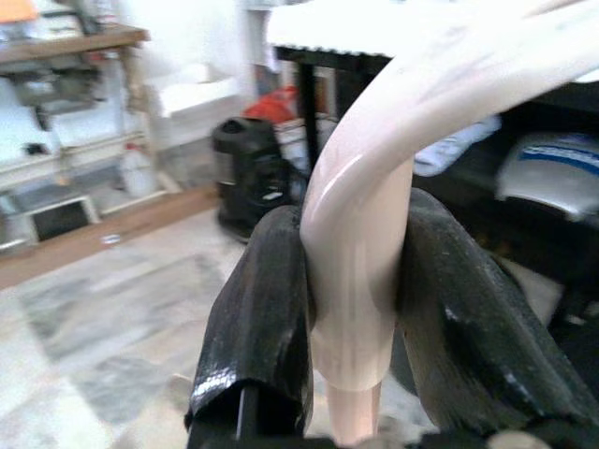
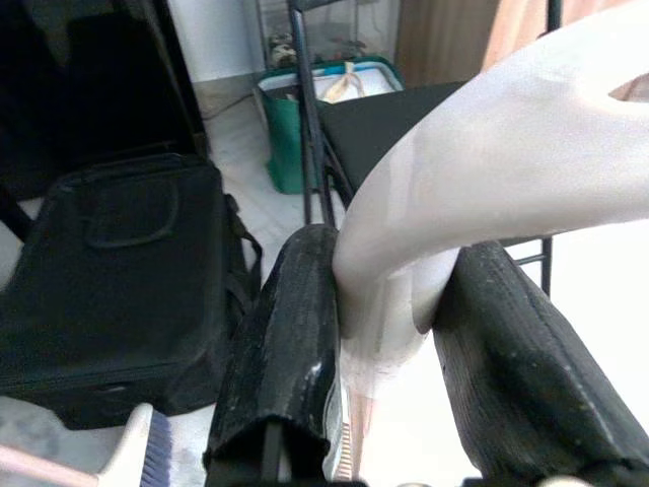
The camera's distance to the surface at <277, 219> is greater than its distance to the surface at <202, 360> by 50.6 cm.
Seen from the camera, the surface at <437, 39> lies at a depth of 111.9 cm.
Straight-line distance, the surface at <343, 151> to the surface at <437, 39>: 70.5 cm.
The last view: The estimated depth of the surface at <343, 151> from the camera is 62.7 cm.
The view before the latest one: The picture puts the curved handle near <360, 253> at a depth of 6.9 cm.
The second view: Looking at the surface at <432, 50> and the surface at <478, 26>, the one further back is the surface at <432, 50>.
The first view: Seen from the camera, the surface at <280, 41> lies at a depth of 118.2 cm.
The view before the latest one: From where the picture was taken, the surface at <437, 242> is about 6.7 cm away.
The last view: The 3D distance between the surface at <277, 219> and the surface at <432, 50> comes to 65.5 cm.
